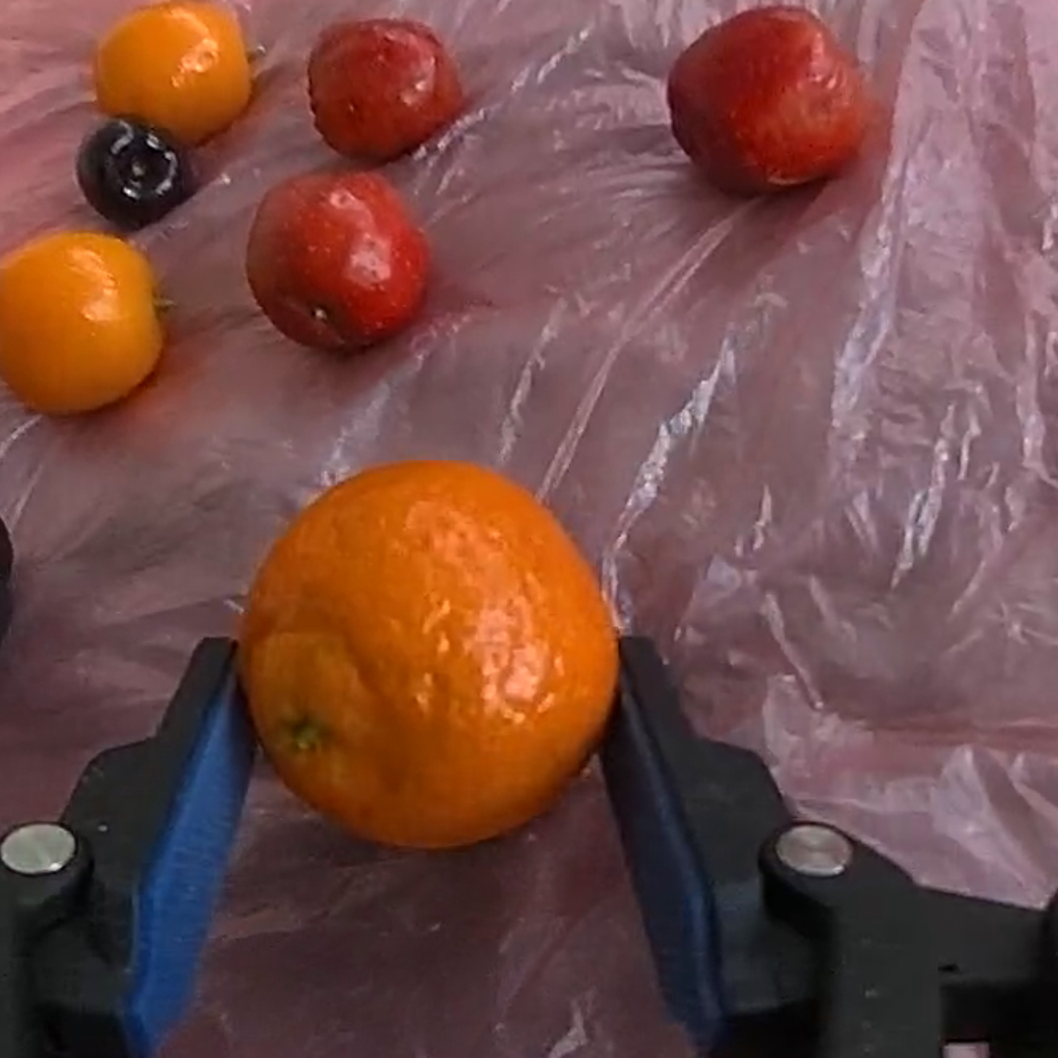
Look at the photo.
Q1. If you convert top-origin pixel y to y-up coordinates using y' = height - y, which has the larger y', the orange at (430, 659) or the small red fruit at (341, 262)?
A1. the small red fruit

Q2. Were the photo reflected across its horizontal midline, where would the small red fruit at (341, 262) end up, right or left?
A2. left

Q3. If a flash went off at the camera, which object would its light reach last, the orange at (430, 659) or the small red fruit at (341, 262)?
A3. the small red fruit

Q4. If this photo were flipped upside down, would the small red fruit at (341, 262) appear above the orange at (430, 659)?
A4. no

